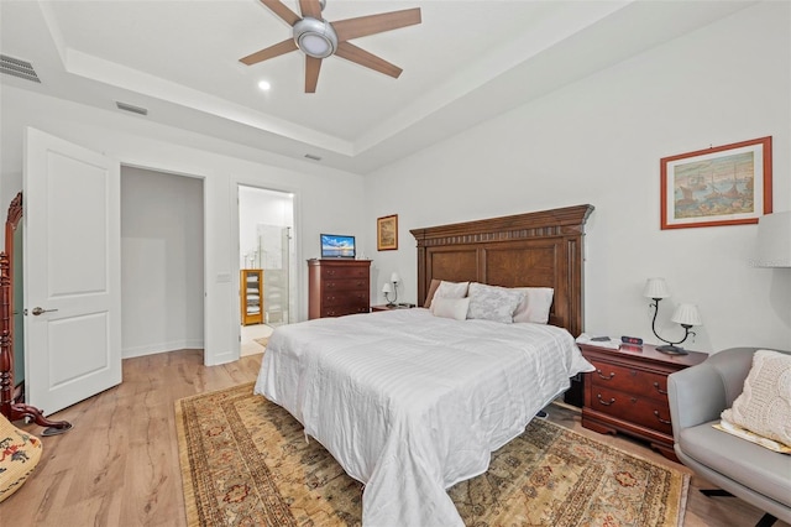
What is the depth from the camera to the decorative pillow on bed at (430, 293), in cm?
383.7
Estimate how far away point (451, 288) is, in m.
3.379
